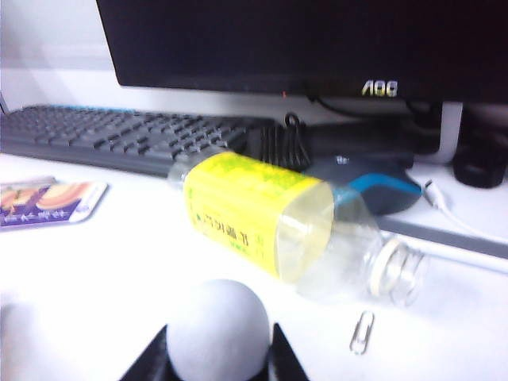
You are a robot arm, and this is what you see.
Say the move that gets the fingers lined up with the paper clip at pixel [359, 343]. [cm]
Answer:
5.8 cm to the right and 8.0 cm down
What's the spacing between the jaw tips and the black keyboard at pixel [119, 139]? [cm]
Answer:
Approx. 35.0 cm
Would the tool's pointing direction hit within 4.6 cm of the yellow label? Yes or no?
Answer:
Yes
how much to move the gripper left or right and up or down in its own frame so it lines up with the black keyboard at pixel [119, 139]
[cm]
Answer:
15.1 cm to the left and 8.1 cm down
